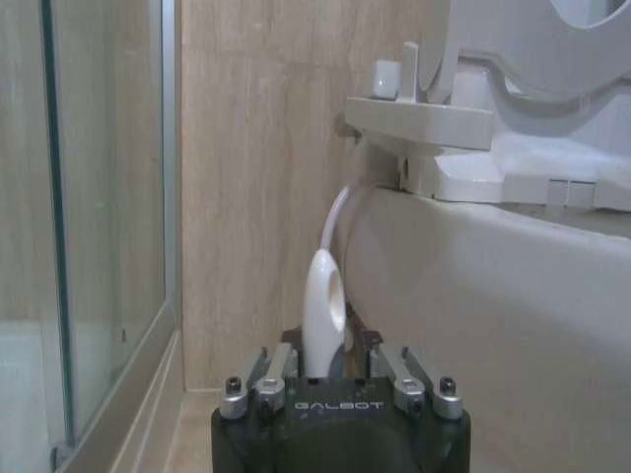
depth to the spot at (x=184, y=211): 0.725 m.
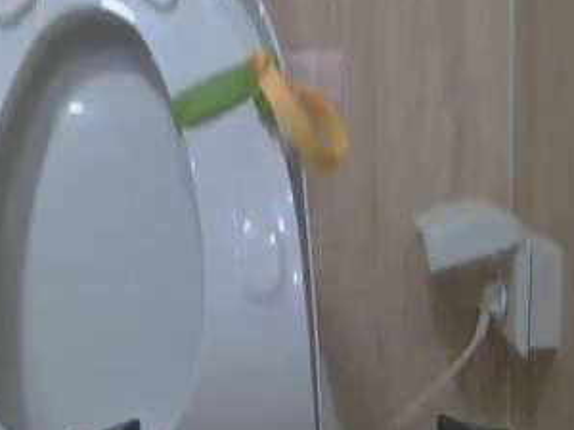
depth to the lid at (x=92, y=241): 0.576 m.
